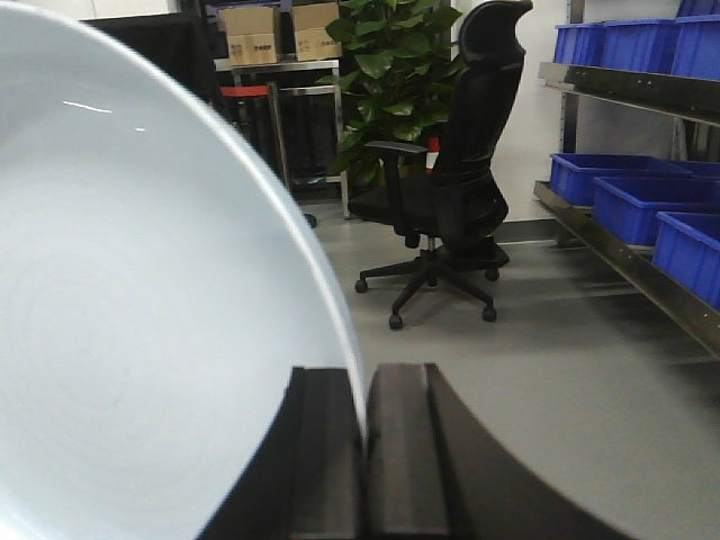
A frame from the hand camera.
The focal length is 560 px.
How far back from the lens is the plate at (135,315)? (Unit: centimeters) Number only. 17
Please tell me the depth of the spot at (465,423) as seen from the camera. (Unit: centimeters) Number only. 9
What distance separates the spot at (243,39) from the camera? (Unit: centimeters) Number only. 311
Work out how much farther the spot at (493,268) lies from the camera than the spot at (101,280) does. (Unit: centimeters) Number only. 235
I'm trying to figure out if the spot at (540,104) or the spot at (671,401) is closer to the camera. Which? spot at (671,401)
